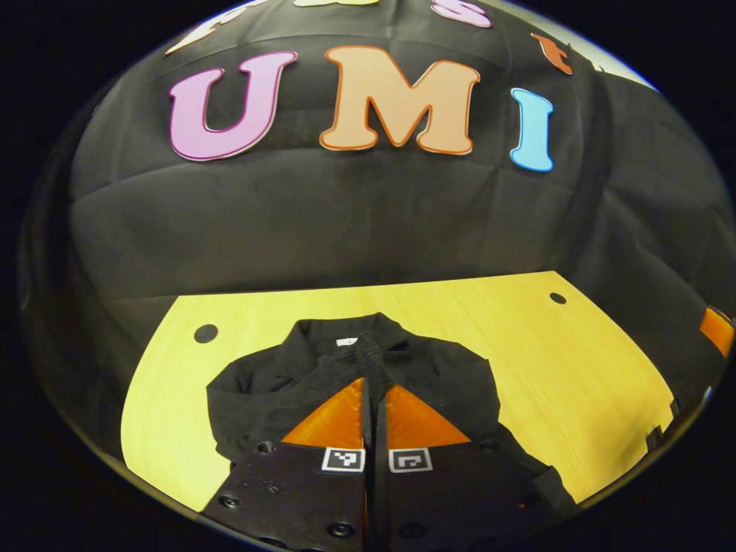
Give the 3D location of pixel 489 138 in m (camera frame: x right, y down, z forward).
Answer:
(0.260, -0.343, 0.401)

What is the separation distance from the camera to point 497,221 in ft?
1.706

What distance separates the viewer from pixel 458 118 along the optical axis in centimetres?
37.6

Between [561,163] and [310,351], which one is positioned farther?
[561,163]

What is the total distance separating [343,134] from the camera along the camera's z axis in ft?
1.268

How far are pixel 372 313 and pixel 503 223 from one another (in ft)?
1.325

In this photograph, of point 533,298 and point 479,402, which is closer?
point 479,402

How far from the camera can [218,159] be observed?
36.7 cm

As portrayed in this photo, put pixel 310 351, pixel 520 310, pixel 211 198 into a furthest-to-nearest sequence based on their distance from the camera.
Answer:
1. pixel 520 310
2. pixel 211 198
3. pixel 310 351

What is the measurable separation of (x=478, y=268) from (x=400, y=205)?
0.297 m

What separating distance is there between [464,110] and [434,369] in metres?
0.560

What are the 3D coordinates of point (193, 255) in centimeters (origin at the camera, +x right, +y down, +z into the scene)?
(-41.3, -5.5, 46.6)

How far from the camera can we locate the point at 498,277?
60.9 cm

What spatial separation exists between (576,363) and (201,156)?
34.94 inches

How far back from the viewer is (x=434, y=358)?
0.339 m

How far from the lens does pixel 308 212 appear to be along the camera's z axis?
0.471m

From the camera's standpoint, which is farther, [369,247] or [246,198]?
[369,247]

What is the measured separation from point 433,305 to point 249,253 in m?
0.427

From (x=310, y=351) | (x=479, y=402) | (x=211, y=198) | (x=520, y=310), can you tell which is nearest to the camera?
(x=479, y=402)

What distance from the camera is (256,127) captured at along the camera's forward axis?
35.1cm

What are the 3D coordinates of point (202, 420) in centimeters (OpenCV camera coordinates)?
(-22.8, 22.1, 21.5)

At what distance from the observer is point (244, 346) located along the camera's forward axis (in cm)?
36.2

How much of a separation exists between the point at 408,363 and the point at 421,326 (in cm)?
12.5
